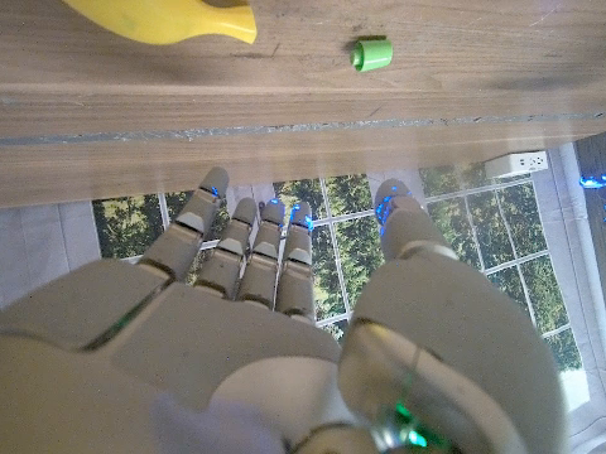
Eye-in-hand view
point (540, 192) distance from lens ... 84.0 cm
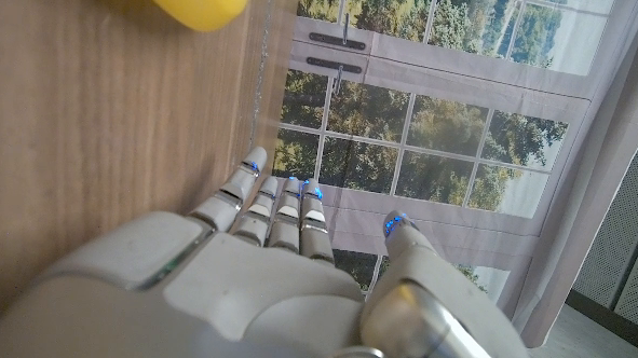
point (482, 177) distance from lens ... 62.5 cm
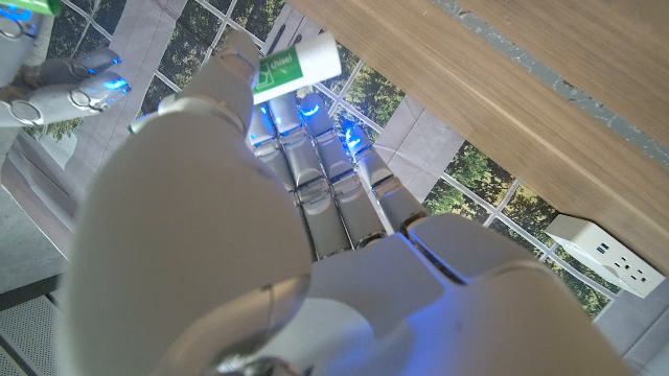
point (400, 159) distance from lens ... 50.6 cm
